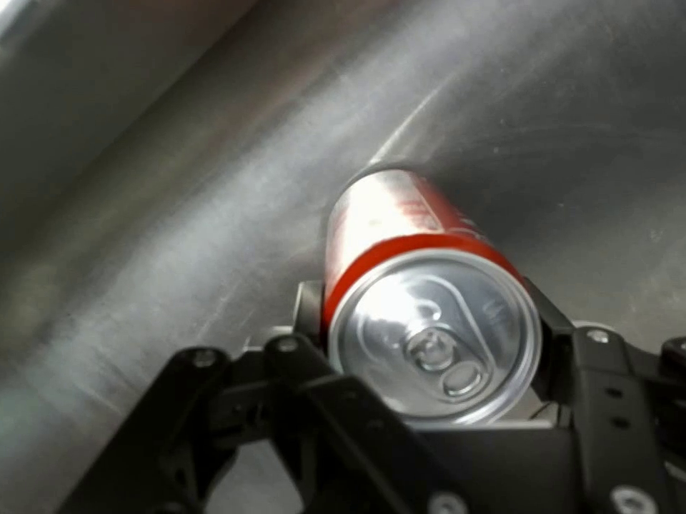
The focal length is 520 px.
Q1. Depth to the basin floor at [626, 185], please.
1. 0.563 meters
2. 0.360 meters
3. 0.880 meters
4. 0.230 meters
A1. 4

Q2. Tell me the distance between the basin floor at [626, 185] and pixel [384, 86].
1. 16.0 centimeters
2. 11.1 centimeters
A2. 2

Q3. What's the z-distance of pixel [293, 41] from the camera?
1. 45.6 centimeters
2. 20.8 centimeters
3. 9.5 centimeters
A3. 2

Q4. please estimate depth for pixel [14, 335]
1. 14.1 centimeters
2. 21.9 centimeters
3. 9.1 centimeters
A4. 2

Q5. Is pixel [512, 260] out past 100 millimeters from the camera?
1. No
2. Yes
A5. 2

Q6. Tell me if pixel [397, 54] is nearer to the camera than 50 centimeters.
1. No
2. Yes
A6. 2

